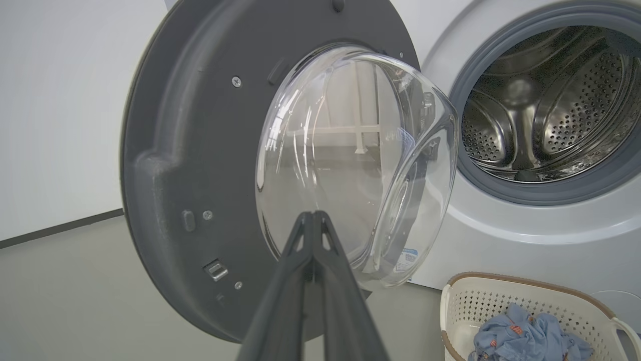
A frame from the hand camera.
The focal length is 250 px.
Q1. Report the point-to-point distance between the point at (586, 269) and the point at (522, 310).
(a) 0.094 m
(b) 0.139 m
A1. b

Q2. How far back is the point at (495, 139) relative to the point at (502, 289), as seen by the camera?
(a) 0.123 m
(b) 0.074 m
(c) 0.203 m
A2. c

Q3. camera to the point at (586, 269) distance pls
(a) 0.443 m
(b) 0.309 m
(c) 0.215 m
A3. a

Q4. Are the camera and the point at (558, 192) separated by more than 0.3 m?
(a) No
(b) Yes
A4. b

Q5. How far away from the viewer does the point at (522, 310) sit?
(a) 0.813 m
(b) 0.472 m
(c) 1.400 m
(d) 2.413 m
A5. b

